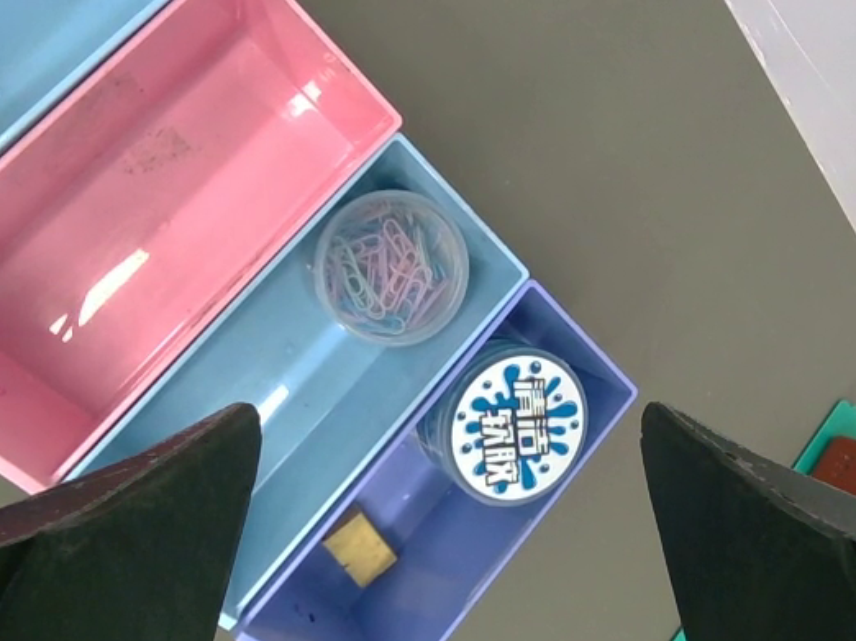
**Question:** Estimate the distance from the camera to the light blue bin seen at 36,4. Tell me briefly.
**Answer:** Looks like 0.238m.

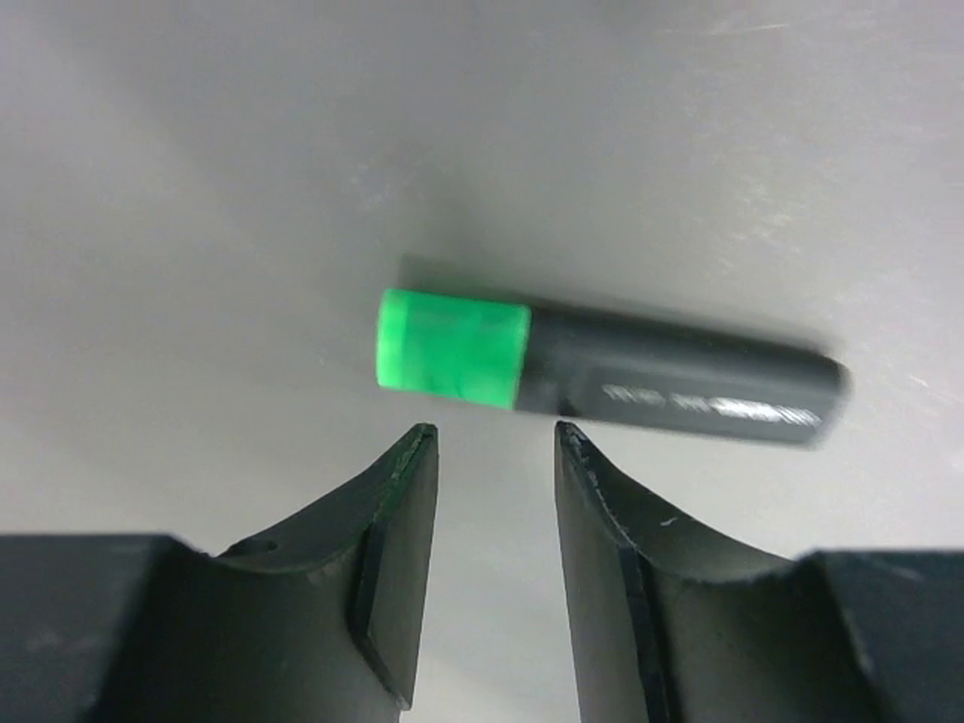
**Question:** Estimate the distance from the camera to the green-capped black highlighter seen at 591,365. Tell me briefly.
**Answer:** Looks like 0.133m.

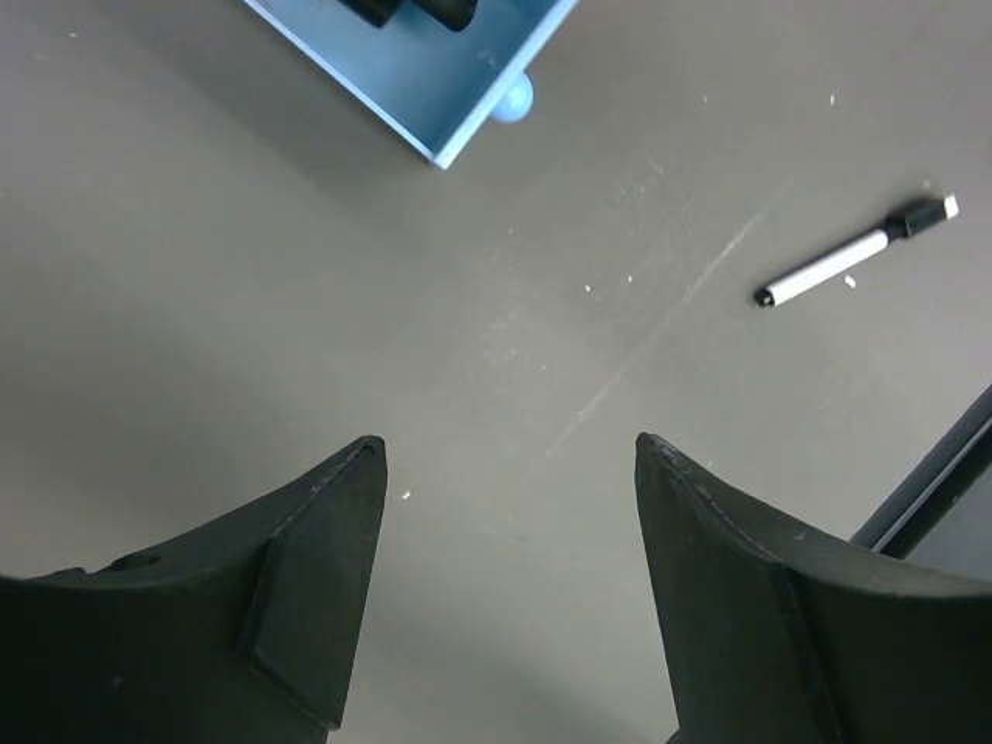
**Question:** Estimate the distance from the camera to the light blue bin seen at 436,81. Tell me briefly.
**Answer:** Looks like 0.246m.

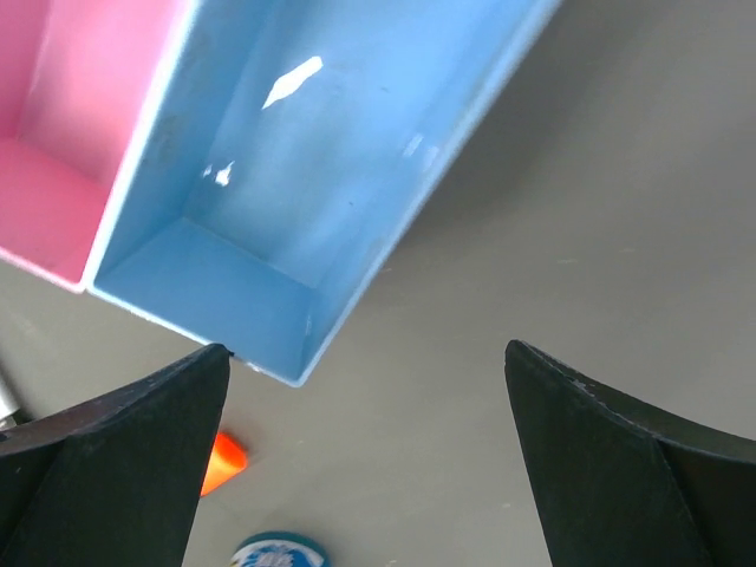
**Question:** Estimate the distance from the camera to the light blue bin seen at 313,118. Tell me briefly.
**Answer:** Looks like 0.182m.

